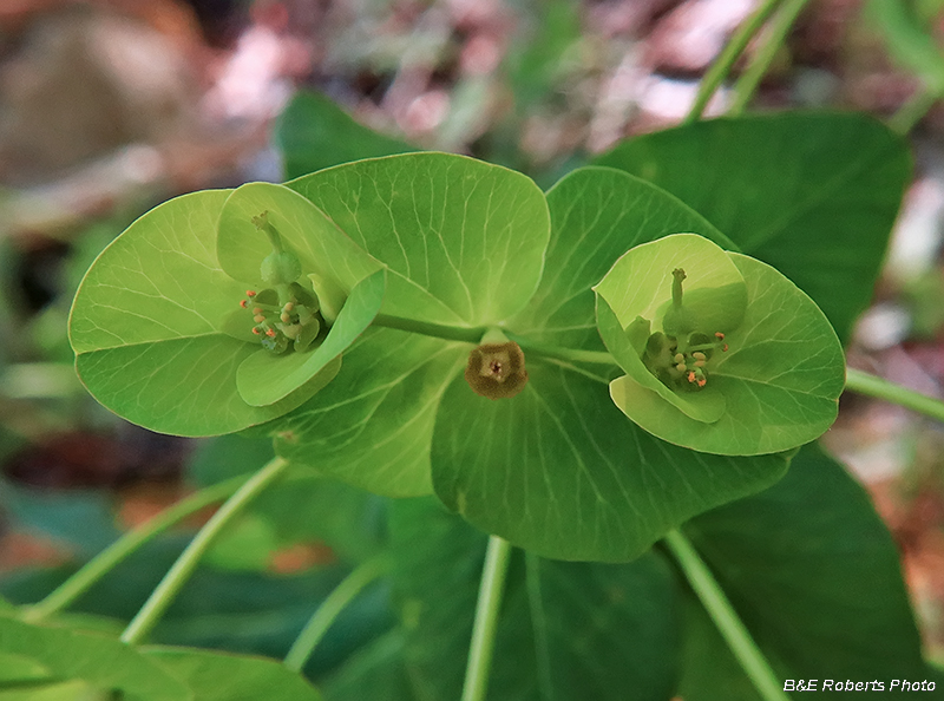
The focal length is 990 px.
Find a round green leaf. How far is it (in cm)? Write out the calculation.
Location: (574, 467)
Edge pixels: (432, 443), (779, 478)
Size in the image = √((779 − 432)² + (478 − 443)²) = 349 px
Real size ≈ 1.6 cm
Depth = focal length × real size / size in the image = 990 × 1.6 / 349 = 4.5 cm
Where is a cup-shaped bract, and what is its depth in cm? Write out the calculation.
Location: (214, 310)
Edge pixels: (77, 362), (369, 256)
Size in the image = √((369 − 77)² + (362 − 256)²) = 311 px
Real size ≈ 1.3 cm
Depth = focal length × real size / size in the image = 990 × 1.3 / 311 = 4.1 cm
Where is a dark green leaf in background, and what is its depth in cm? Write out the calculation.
Location: (787, 192)
Edge pixels: (634, 138), (889, 230)
Size in the image = √((889 − 634)² + (230 − 138)²) = 271 px
Real size ≈ 1.5 cm
Depth = focal length × real size / size in the image = 990 × 1.5 / 271 = 5.5 cm
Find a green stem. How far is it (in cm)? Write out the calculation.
Location: (125, 549)
Edge pixels: (24, 617), (241, 476)
Size in the image = √((241 − 24)² + (617 − 476)²) = 259 px
Real size ≈ 1.6 cm
Depth = focal length × real size / size in the image = 990 × 1.6 / 259 = 6.1 cm
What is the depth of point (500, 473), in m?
0.045
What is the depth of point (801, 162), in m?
0.056
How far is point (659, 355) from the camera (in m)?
0.042
